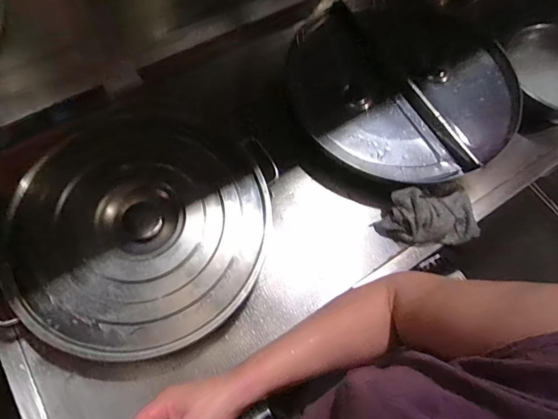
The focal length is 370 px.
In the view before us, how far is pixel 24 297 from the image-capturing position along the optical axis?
52.8cm

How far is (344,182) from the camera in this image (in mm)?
675

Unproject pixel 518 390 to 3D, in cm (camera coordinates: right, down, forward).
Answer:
(13.9, 10.5, 21.6)

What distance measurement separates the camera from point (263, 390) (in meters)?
0.365

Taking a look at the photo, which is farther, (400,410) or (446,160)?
(446,160)

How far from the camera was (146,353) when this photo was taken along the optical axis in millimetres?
523

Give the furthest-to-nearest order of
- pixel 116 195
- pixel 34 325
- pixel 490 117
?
pixel 490 117, pixel 116 195, pixel 34 325

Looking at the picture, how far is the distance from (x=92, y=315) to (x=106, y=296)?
0.103 ft

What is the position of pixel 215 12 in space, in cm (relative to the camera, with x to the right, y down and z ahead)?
(-11.3, -34.8, 64.9)

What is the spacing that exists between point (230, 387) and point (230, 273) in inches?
9.05

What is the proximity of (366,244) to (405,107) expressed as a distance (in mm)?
279

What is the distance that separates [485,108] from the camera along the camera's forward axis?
2.421 ft

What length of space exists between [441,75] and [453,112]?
9.6 cm

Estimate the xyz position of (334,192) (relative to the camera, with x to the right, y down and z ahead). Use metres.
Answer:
(0.105, -0.033, 0.695)

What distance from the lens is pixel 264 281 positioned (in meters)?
0.623

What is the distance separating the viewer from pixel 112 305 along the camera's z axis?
1.757ft

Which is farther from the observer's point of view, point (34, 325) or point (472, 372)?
point (34, 325)

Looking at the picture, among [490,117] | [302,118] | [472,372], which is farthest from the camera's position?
[490,117]

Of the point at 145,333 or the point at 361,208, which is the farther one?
the point at 361,208

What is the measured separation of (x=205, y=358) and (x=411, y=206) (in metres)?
0.419

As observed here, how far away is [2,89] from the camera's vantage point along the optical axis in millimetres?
429

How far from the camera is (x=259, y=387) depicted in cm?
36.5

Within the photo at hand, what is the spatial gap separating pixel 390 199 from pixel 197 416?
455 millimetres
